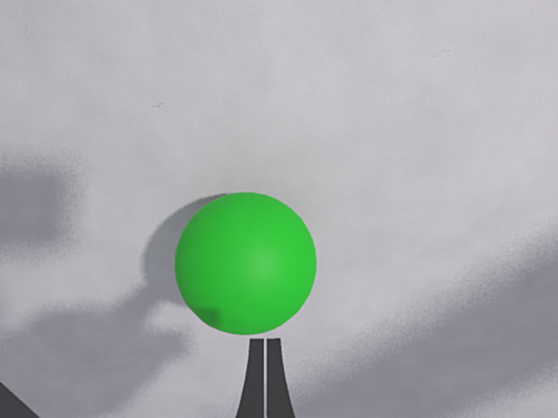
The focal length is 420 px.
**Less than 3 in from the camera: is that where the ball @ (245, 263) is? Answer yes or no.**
no

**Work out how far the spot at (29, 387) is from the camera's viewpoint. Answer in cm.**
roughly 32.7 cm

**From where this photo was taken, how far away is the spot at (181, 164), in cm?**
roughly 20.6 cm

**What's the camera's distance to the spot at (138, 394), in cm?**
roughly 33.2 cm

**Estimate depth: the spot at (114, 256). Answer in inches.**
roughly 9.6 in

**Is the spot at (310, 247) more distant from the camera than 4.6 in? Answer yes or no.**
yes

